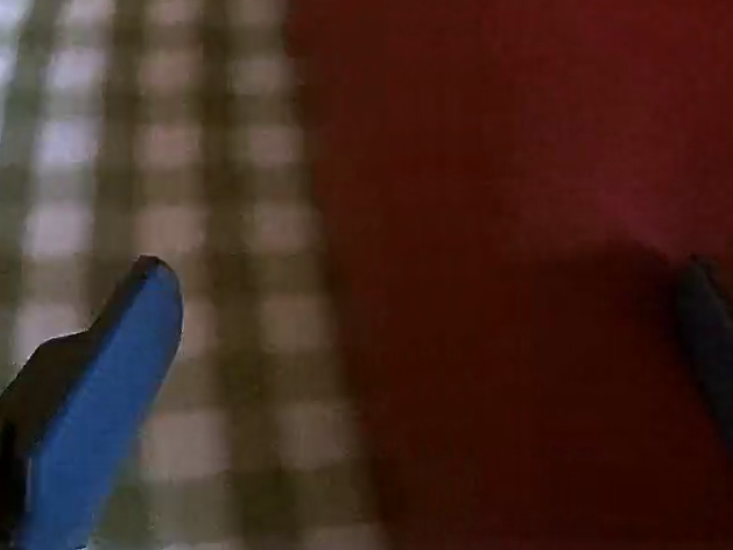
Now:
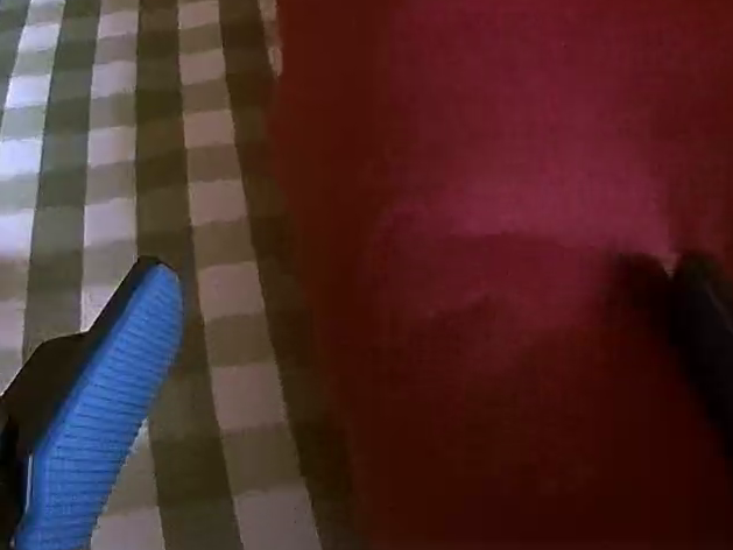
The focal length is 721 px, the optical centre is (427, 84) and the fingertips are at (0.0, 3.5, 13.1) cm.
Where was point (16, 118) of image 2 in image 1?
[57, 96]
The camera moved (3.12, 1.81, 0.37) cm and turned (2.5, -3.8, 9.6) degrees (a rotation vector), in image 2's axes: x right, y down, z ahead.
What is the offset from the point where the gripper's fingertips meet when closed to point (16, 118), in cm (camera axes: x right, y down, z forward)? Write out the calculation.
In image 1: (57, 96)
Lens distortion: too large to triangulate
Depth by eye ~ 18.1 cm
Right of the camera ~ -11.7 cm
Down from the camera ~ 0.9 cm
From the fingertips = (right, down, depth) - fingertips = (-11.7, 0.9, 18.1) - (0.0, 3.5, 13.1) = (-11.7, -2.6, 5.0) cm
Would closing now pinch that exact spot? no
